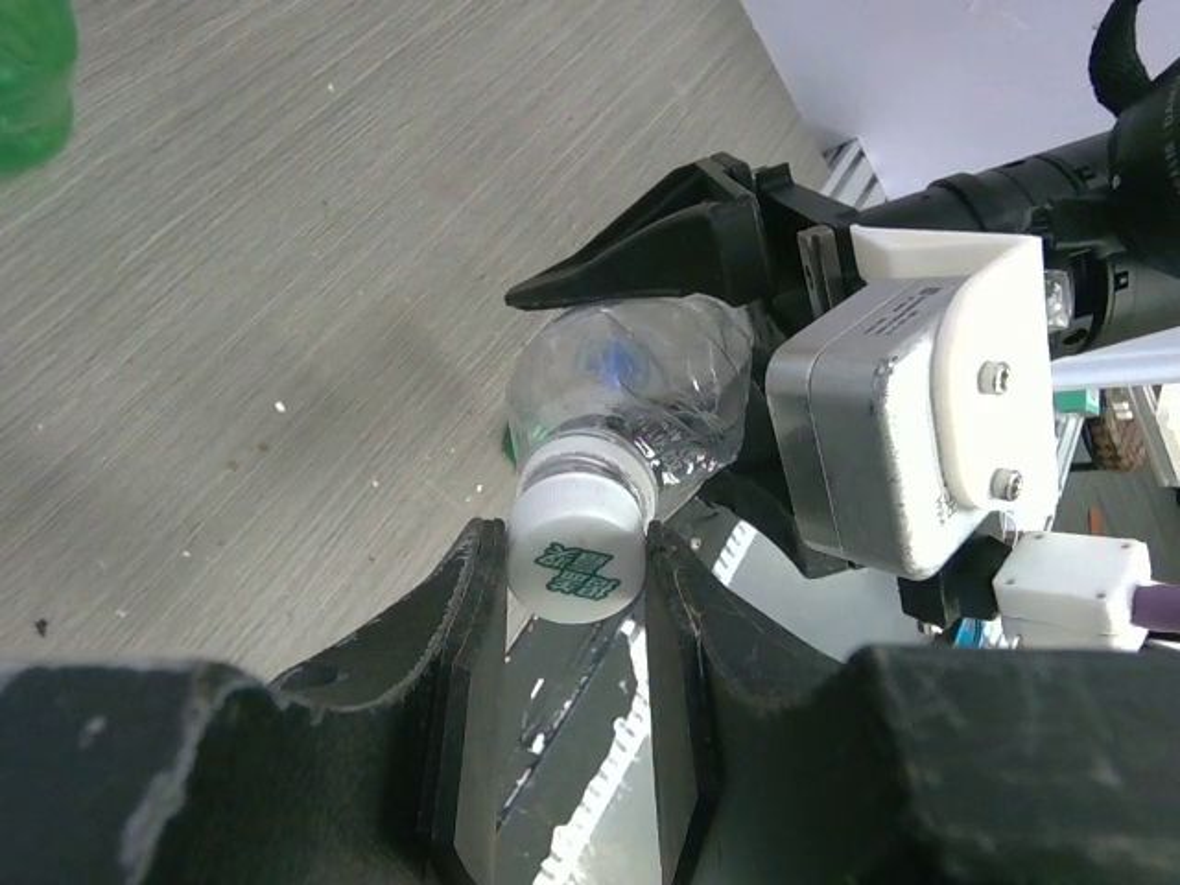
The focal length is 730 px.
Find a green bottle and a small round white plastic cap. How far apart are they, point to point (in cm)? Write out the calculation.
Green bottle: pixel (39, 35), depth ≈ 21.7 cm
Small round white plastic cap: pixel (576, 524), depth ≈ 13.3 cm
Offset in the image plane ≈ 21.4 cm
Depth offset = 21.7 − 13.3 = 8.4 cm
Straight-line distance = √(offset in the image plane² + depth offset²) = √(21.4² + 8.4²) = 23.0 cm
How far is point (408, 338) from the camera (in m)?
0.40
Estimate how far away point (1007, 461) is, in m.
0.12
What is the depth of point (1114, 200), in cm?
16.7
